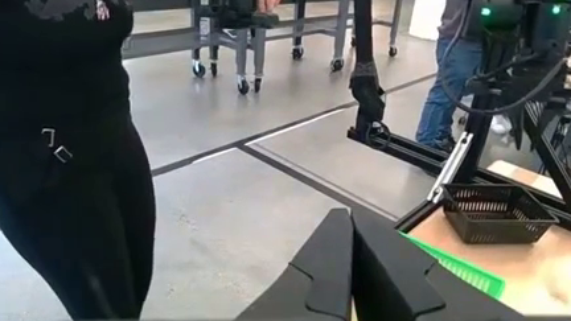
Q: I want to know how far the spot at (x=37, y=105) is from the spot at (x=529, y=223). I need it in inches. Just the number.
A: 30.9
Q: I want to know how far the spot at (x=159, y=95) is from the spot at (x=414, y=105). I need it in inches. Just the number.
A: 84.1
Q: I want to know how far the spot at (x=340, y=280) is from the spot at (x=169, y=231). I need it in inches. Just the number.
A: 79.1
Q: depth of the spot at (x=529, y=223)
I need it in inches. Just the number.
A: 25.2
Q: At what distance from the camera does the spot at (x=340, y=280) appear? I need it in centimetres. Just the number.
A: 6.4
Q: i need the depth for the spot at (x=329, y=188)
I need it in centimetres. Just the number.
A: 239.3
